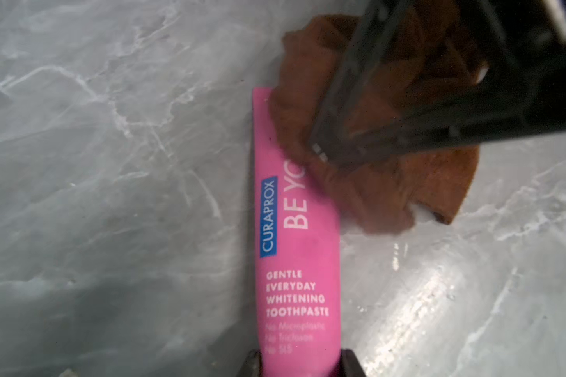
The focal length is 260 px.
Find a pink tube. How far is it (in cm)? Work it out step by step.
Location: (298, 287)
Opposite edges: (255, 268), (339, 267)
Apparent size = √((339 − 255)² + (268 − 267)²) = 84 px
Physical size ≈ 3.3 cm
Distance = focal length × physical size / apparent size = 260 × 3.3 / 84 = 10.2 cm
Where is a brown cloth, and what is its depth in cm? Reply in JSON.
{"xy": [425, 177], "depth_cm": 11.9}
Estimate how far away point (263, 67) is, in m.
0.146
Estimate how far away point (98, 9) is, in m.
0.146
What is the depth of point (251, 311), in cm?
11.5
